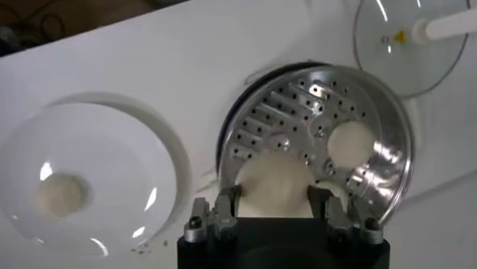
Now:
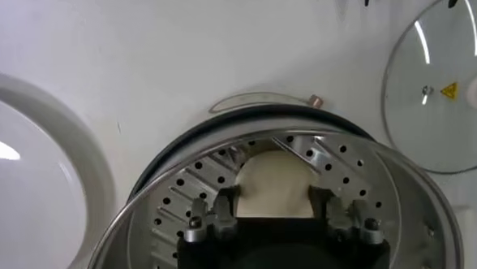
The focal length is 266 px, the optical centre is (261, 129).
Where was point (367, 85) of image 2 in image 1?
[342, 46]
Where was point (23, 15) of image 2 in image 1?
[112, 50]
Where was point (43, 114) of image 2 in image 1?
[133, 113]
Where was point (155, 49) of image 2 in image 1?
[197, 53]
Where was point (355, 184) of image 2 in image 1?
[346, 104]
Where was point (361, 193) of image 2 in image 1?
[351, 109]
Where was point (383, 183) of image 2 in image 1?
[363, 99]
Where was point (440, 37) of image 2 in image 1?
[384, 1]
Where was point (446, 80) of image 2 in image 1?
[395, 29]
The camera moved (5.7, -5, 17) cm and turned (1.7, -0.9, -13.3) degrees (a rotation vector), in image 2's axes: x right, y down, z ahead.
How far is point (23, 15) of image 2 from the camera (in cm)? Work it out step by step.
In image 1: (112, 50)
Lens distortion: small
With the camera's turn undone = (112, 50) rotated by (-1.7, 0.9, 13.3) degrees = (140, 28)
Parallax in x = 140 - 23 = 117 px
Pixels from centre = 140 - 261 = -121 px
Depth = (focal length * move right - pixels from centre * move ahead) / parallax = (266 * 5.7 - (-121) * 17) / 117 = (1516.2 - (-2057)) / 117 = 3573.2 / 117 = 30.5 cm
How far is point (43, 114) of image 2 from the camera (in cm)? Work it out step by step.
In image 1: (133, 113)
Lens distortion: small
With the camera's turn undone = (133, 113) rotated by (-1.7, 0.9, 13.3) degrees = (145, 93)
Parallax in x = 145 - 43 = 102 px
Pixels from centre = 145 - 261 = -116 px
Depth = (focal length * move right - pixels from centre * move ahead) / parallax = (266 * 5.7 - (-116) * 17) / 102 = (1516.2 - (-1972)) / 102 = 3488.2 / 102 = 34.2 cm
